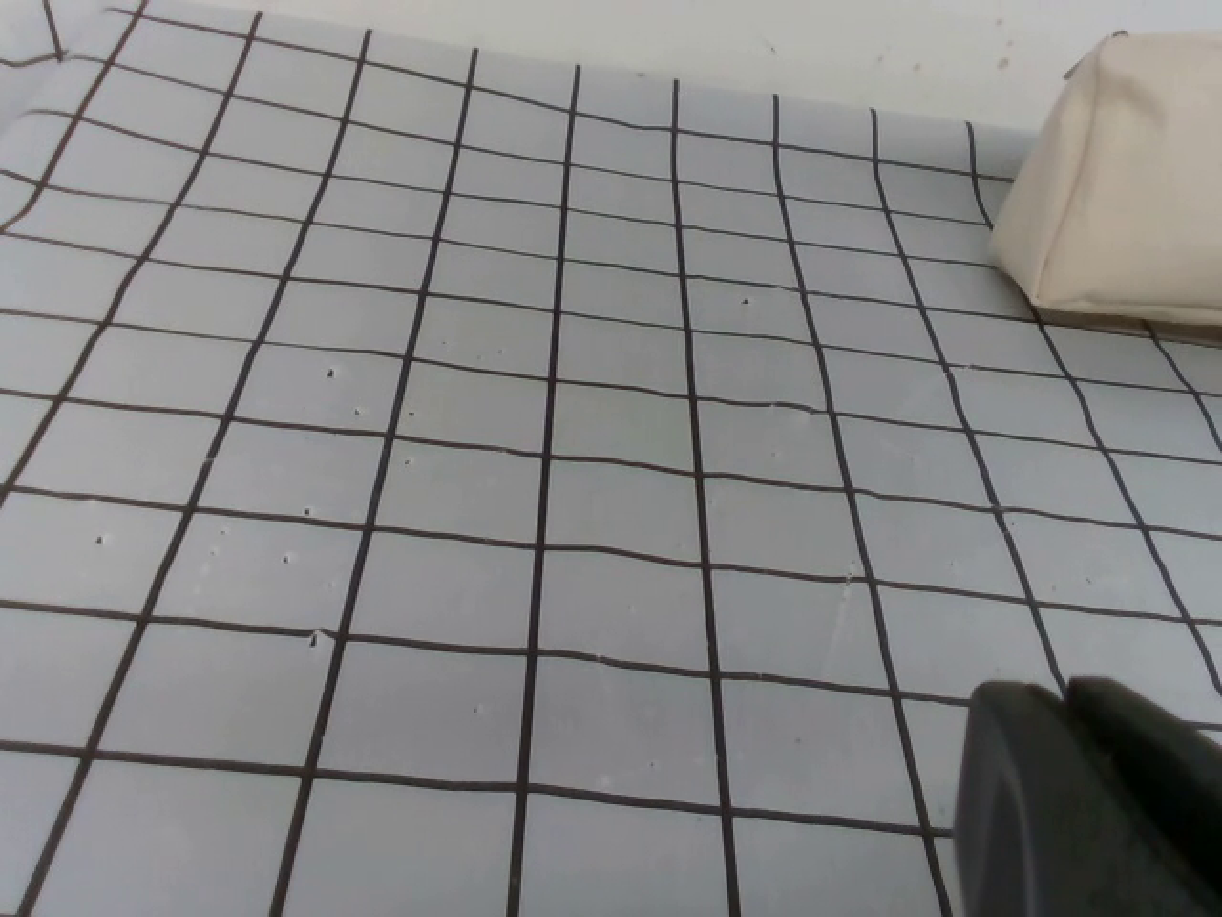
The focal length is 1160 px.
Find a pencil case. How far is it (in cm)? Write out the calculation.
Location: (1137, 191)
Edges: (1106, 39), (1106, 316)
Apparent size = 316 - 39 = 277 px
Physical size ≈ 12.6 cm
Distance = focal length * physical size / apparent size = 1160 * 12.6 / 277 = 52.8 cm
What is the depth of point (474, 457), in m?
0.429
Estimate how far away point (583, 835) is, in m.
0.324
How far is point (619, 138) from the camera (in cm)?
64.1
